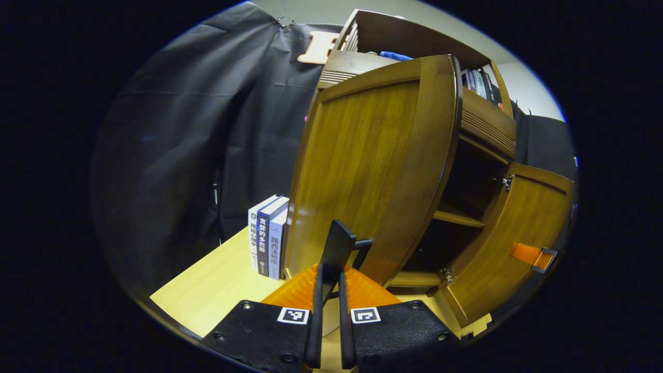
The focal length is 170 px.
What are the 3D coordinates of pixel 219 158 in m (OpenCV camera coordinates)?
(-0.447, -0.131, 0.538)

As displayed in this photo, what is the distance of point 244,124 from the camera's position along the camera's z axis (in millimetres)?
567

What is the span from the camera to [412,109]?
0.348 feet

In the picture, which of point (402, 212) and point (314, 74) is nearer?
point (402, 212)

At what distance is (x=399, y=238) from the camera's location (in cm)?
11.2

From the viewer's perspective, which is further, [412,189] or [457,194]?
[457,194]

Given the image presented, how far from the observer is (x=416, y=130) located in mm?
100

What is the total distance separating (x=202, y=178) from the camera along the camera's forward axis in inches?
18.81

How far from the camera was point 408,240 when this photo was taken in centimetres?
10.6

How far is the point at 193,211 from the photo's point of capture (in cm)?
47.6

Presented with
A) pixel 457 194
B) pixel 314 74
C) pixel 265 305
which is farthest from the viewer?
pixel 314 74

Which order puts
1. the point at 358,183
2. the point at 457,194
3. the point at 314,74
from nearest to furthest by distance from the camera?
the point at 358,183 < the point at 457,194 < the point at 314,74

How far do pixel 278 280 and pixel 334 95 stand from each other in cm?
56.3

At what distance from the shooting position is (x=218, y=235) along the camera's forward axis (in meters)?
0.646

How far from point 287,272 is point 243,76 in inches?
31.05

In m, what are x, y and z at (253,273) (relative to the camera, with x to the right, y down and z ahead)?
(-0.244, 0.303, 0.409)

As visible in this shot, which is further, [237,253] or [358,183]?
[237,253]

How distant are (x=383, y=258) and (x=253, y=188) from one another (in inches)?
26.94

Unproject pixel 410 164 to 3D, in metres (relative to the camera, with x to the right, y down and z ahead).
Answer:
(0.055, -0.019, 0.106)

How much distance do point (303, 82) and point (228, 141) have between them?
44.2 centimetres

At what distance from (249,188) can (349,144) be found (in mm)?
621

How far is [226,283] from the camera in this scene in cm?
32.2

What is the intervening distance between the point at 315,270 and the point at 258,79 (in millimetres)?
786
